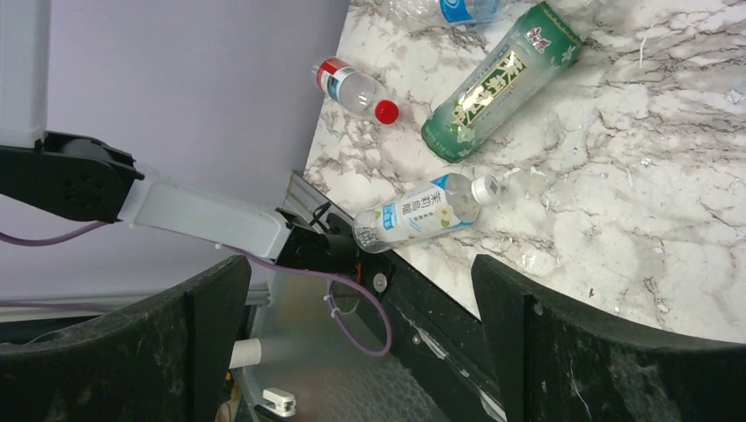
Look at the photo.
[request] For a two-finger grasp, how wide is the white-label bottle @ (439, 207) in meters? No need to be exact. Digits only.
[reply] 0.06
[request] Do you think the green-labelled bottle @ (537, 50) or the blue label @ (390, 210) is closer to the camera?
[reply] green-labelled bottle
[request] teleop here, will the green-labelled bottle @ (537, 50) fit between the pads at 0.024 meters open? Reply YES or NO.
[reply] NO
